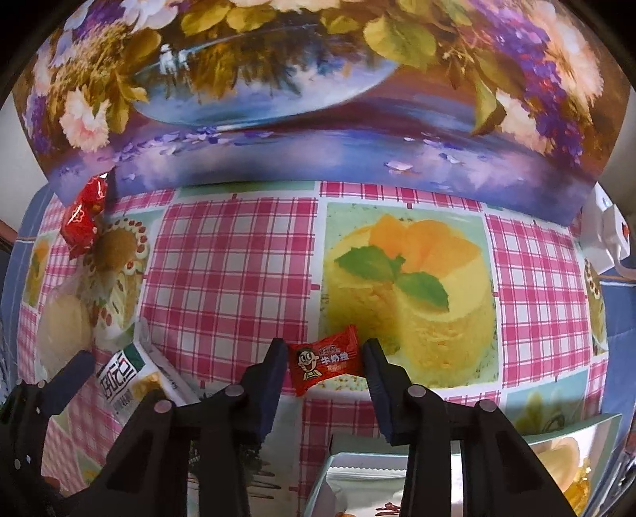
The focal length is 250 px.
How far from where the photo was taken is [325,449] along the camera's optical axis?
0.11 meters

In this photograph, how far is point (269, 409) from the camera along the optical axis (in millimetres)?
81

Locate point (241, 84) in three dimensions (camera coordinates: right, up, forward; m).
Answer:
(-0.046, 0.111, 0.101)

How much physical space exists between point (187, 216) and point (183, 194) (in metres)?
0.03

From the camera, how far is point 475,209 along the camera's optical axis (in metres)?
0.15

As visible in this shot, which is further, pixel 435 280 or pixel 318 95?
pixel 435 280

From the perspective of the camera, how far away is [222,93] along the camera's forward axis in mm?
104

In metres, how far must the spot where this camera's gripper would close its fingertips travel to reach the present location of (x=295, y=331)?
0.02

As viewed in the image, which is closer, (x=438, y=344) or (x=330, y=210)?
(x=438, y=344)

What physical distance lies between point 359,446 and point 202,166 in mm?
202

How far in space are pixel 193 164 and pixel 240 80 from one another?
77 millimetres

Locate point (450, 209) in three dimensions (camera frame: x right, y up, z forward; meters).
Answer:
(0.091, 0.050, 0.152)

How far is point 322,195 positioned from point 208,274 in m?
0.09

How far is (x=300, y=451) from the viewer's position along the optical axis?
0.11 meters

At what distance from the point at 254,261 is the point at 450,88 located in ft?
0.52

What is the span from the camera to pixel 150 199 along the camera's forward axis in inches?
6.77

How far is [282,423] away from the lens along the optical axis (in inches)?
4.66

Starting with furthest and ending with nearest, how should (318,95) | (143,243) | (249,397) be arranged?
(143,243)
(318,95)
(249,397)

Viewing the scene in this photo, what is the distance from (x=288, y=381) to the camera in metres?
0.13

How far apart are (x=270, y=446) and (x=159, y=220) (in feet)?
0.60

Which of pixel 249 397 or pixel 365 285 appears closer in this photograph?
pixel 249 397

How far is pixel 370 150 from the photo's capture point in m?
0.13

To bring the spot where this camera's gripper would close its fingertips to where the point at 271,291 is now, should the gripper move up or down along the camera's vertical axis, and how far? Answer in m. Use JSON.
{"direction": "up", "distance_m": 0.030}

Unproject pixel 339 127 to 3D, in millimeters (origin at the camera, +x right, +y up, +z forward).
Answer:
(10, 90, 124)

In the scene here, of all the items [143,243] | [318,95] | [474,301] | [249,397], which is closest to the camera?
[249,397]

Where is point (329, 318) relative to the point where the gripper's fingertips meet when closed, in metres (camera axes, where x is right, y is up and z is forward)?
(0.003, 0.015, 0.005)

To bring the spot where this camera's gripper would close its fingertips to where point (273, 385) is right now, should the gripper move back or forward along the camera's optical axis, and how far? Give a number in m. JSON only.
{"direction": "back", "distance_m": 0.037}
